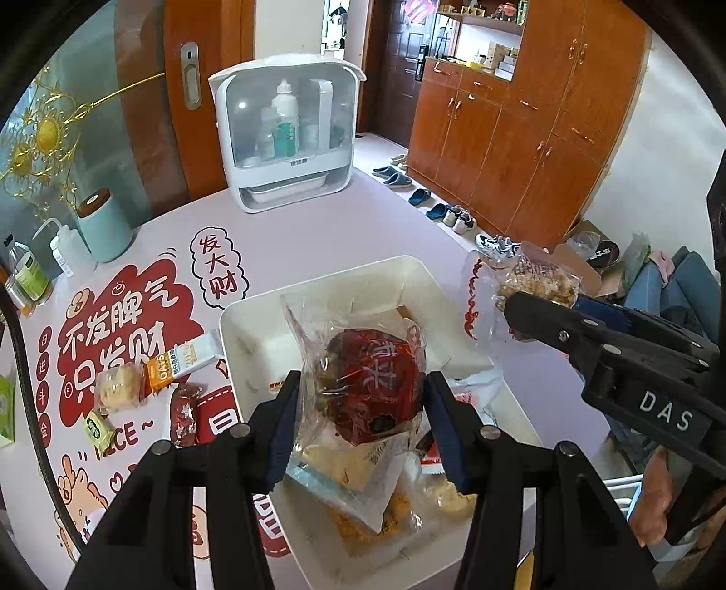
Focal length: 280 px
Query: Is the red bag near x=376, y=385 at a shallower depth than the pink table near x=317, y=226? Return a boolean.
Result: true
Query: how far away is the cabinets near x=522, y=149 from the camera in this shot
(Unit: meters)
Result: 1.241
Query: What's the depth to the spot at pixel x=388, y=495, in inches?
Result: 8.0
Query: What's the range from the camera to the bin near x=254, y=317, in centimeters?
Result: 30.3
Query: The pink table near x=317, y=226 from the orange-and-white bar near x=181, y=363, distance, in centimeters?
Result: 33.2
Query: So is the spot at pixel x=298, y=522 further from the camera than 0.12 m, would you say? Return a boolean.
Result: true
